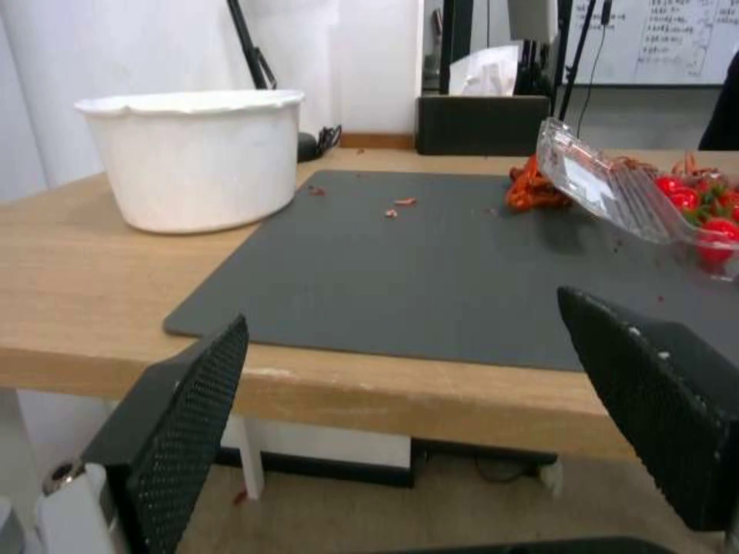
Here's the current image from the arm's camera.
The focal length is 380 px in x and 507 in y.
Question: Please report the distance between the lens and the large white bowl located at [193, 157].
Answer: 34.8 cm

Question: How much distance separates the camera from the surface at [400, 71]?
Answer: 73.4 cm

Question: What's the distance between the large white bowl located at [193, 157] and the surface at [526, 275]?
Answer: 30.5 cm

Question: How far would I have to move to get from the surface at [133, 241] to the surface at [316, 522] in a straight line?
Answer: 84.9 cm

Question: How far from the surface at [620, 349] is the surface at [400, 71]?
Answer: 71.9 cm

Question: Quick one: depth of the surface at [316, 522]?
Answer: 103.3 cm

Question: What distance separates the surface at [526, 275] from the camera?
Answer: 29.9 cm

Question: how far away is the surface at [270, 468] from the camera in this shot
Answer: 115.9 cm

